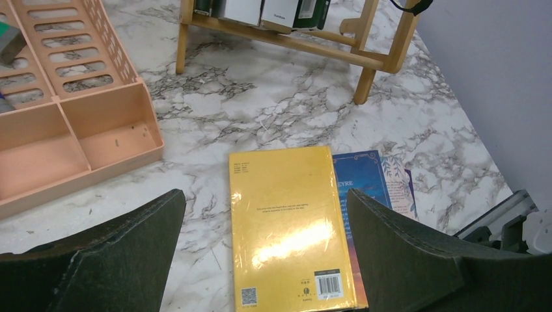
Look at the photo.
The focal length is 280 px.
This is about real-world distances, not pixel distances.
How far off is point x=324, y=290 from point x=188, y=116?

303 millimetres

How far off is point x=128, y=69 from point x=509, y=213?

810 millimetres

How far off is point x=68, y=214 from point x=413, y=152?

590 millimetres

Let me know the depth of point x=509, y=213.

643 millimetres

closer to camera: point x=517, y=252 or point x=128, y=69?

point x=128, y=69

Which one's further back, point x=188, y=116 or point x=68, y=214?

point x=188, y=116

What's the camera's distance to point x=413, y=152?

585 millimetres

